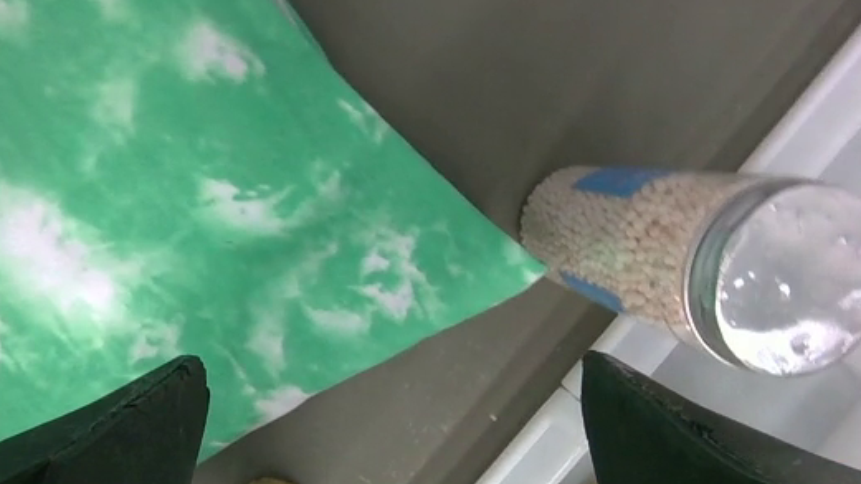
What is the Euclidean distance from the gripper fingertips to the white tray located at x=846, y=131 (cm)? 27.5 centimetres
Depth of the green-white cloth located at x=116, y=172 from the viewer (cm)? 25.7 centimetres
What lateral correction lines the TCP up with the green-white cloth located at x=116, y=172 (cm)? left by 11.0 centimetres
